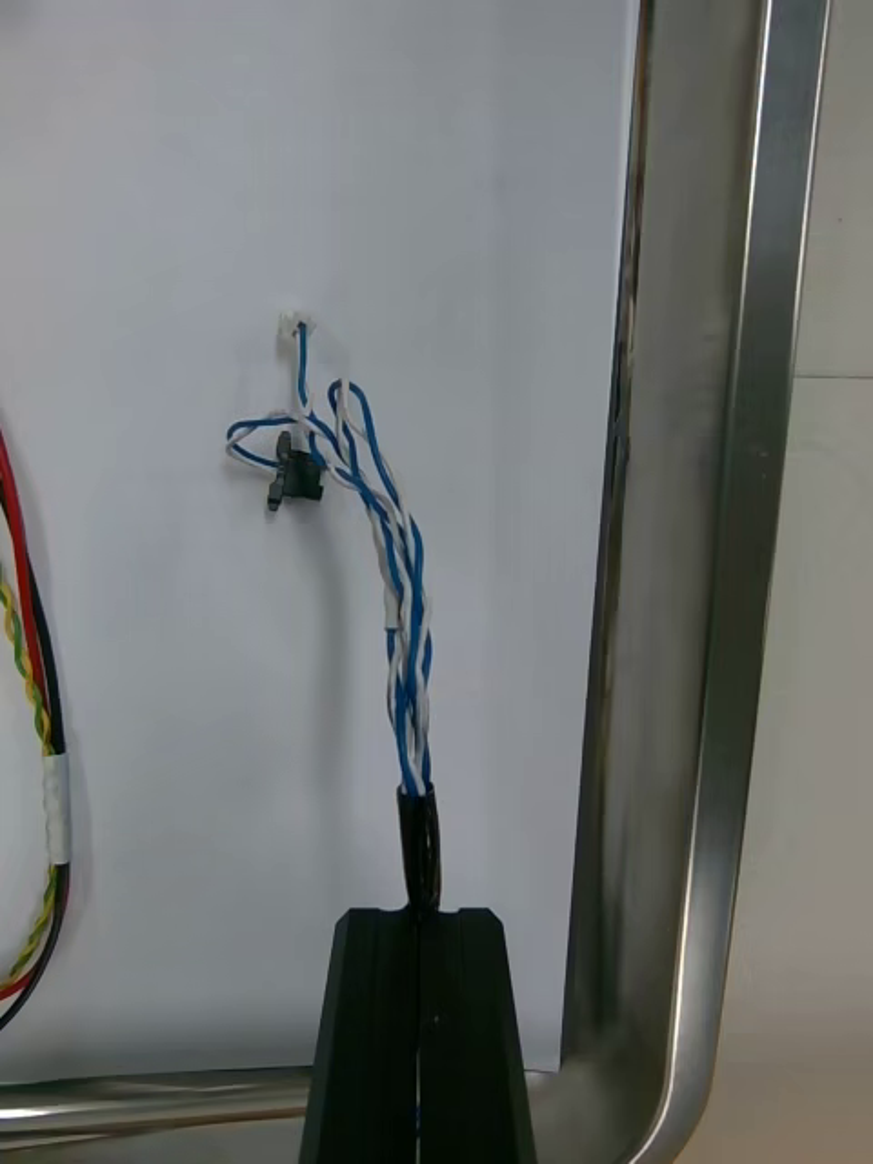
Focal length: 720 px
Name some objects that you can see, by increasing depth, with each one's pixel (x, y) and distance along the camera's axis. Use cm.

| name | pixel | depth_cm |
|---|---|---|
| silver metal tray | [722, 137] | 11.7 |
| white paper sheet | [439, 184] | 13.5 |
| red black yellow cable | [37, 635] | 14.4 |

